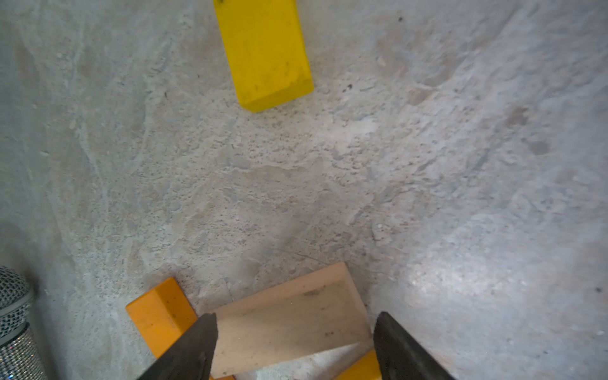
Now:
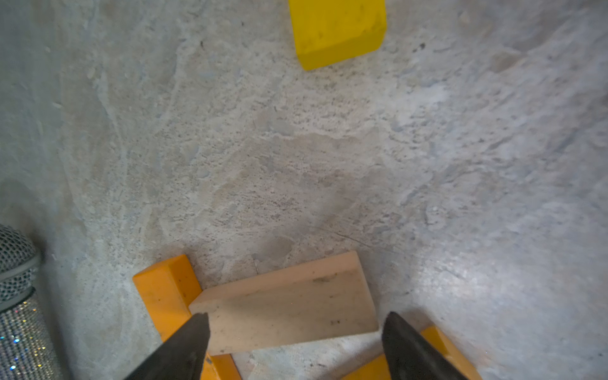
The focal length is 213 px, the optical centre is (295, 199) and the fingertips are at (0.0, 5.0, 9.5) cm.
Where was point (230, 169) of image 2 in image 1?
[198, 201]
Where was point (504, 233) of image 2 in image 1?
[443, 244]
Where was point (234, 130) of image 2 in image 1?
[199, 167]
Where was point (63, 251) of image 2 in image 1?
[55, 286]
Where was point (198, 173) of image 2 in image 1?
[170, 206]
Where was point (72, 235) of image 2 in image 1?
[62, 270]
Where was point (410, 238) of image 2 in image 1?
[361, 254]
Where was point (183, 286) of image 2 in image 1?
[171, 307]
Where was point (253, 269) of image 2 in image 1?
[227, 291]
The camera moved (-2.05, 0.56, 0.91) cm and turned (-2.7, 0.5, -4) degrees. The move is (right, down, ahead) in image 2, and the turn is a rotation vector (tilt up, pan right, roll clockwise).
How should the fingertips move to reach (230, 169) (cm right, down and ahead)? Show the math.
Same point in image 1: (198, 201)
Lens distortion: small
Without the rotation = (198, 201) rotated by (2.7, -0.5, 4) degrees = (196, 184)
Disparity in x = 196 - 230 = -34 px
Pixels from centre = 196 - 295 = -99 px
Depth = (focal length * move right - pixels from centre * move ahead) / disparity = (213 * (-2.05) - (-99) * 0.91) / (-34) = (-436.65 - (-90.09)) / (-34) = -346.56 / (-34) = 10.2 cm
Right of the camera = (x - centre x) * depth / focal length = (230 - 295) * 10.2 / 213 = -3.1 cm
Down from the camera = (y - centre y) * depth / focal length = (169 - 199) * 10.2 / 213 = -1.4 cm
Offset = (right, down, depth) - fingertips = (-3.1, -1.4, 10.2) - (0.0, 5.0, 9.5) = (-3.1, -6.4, 0.7) cm
Between the fingers? no
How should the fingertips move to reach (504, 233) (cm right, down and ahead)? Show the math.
Same point in image 1: (443, 244)
Lens distortion: small
Without the rotation = (443, 244) rotated by (2.7, -0.5, 4) degrees = (436, 243)
Disparity in x = 436 - 504 = -68 px
Pixels from centre = 436 - 295 = 141 px
Depth = (focal length * move right - pixels from centre * move ahead) / disparity = (213 * (-2.05) - 141 * 0.91) / (-68) = (-436.65 - 128.31) / (-68) = -564.96 / (-68) = 8.3 cm
Right of the camera = (x - centre x) * depth / focal length = (504 - 295) * 8.3 / 213 = 8.1 cm
Down from the camera = (y - centre y) * depth / focal length = (233 - 199) * 8.3 / 213 = 1.3 cm
Offset = (right, down, depth) - fingertips = (8.1, 1.3, 8.3) - (0.0, 5.0, 9.5) = (8.1, -3.7, -1.2) cm
Between the fingers? no
